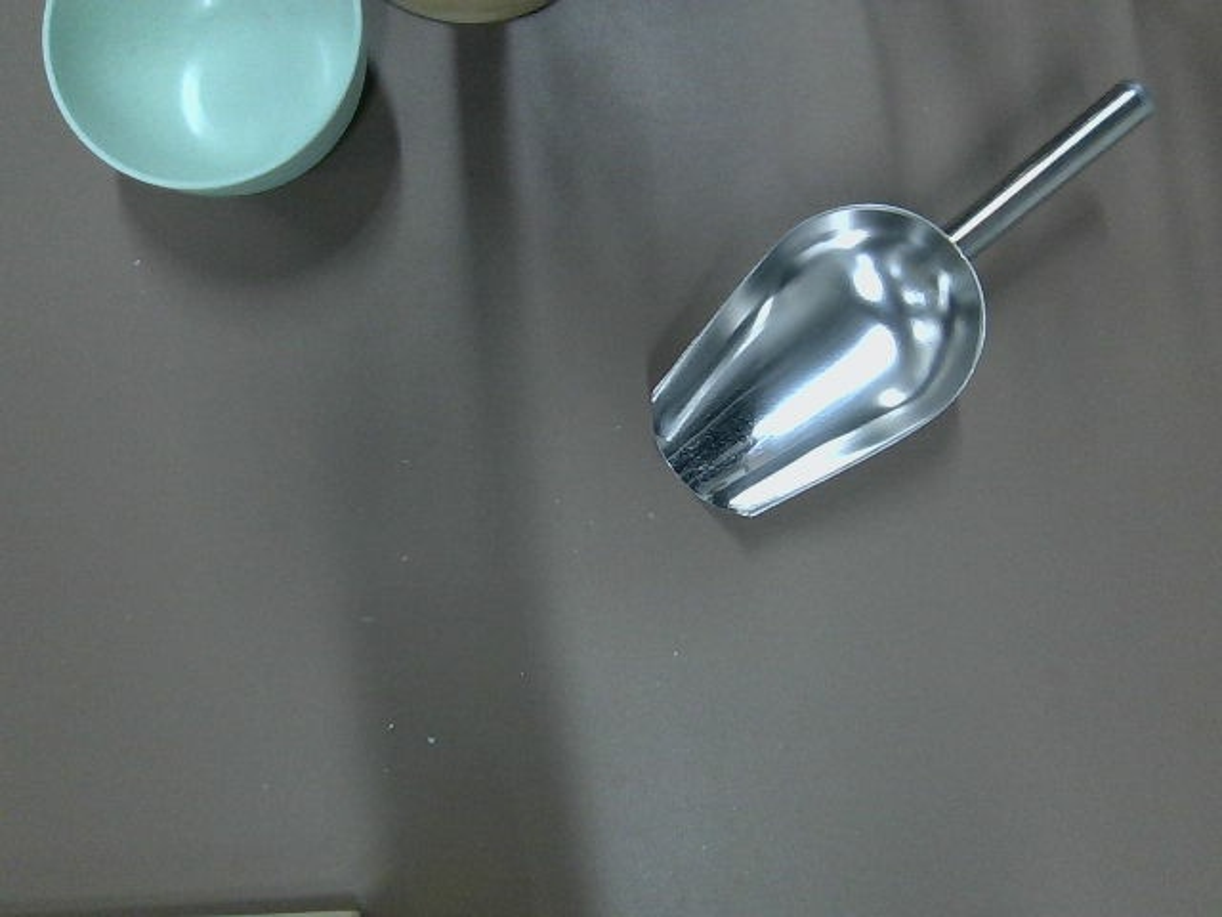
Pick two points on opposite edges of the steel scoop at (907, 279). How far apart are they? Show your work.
True span ≈ 8.3 cm
Opposite edges: (833, 210), (982, 349)
Apparent span = √((982 − 833)² + (349 − 210)²) = 204 px
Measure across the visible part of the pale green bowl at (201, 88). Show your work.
True span ≈ 12.4 cm
Opposite edges: (54, 98), (359, 98)
Apparent span = 359 − 54 = 305 px
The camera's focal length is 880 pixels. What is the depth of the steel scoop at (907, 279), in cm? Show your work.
Depth = focal length × true span ÷ apparent span = 880 × 8.3 ÷ 204 = 35.8 cm
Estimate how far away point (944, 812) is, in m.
0.391
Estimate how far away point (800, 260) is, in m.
0.376
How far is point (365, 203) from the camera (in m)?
0.413
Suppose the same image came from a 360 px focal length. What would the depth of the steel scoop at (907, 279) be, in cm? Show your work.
Depth = focal length × true span ÷ apparent span = 360 × 8.3 ÷ 204 = 14.6 cm
